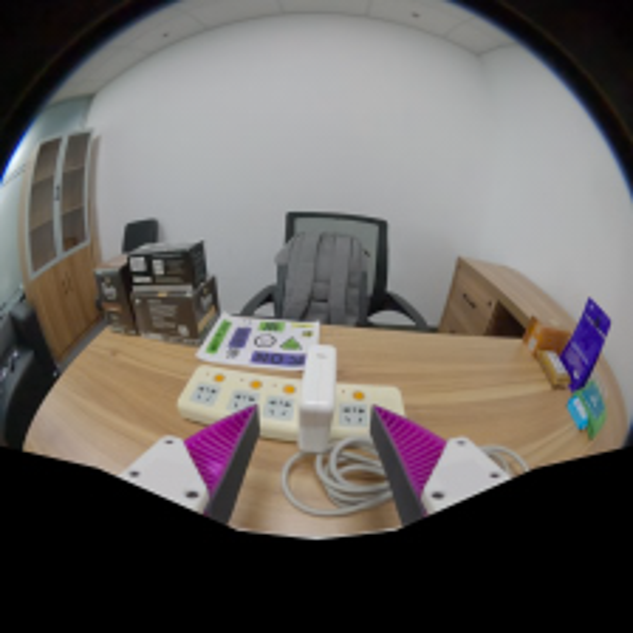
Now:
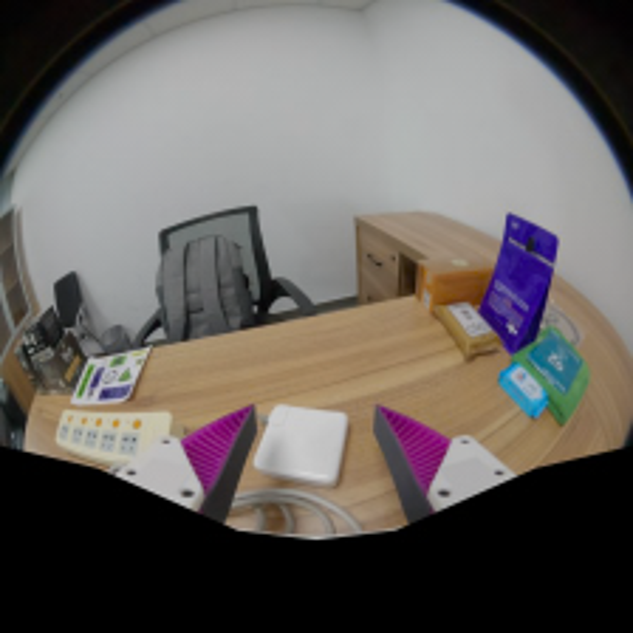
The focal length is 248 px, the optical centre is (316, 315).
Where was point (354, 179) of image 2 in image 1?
[456, 220]
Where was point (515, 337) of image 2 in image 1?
[577, 380]
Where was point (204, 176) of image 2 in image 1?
[326, 174]
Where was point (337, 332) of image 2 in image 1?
[483, 351]
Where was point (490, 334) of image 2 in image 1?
[566, 375]
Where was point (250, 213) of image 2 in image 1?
[380, 226]
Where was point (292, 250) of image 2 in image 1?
hidden
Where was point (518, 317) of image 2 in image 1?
[581, 367]
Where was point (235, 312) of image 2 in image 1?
[354, 311]
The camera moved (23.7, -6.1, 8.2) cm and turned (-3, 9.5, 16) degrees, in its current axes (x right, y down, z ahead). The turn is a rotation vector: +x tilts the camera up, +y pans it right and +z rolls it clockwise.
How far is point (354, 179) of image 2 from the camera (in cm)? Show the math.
Match in image 1: (456, 220)
Lens distortion: too large to triangulate
Estimated depth ≈ 133.9 cm
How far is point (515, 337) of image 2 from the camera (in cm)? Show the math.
Match in image 1: (577, 380)
Lens distortion: too large to triangulate
Estimated depth ≈ 27.6 cm
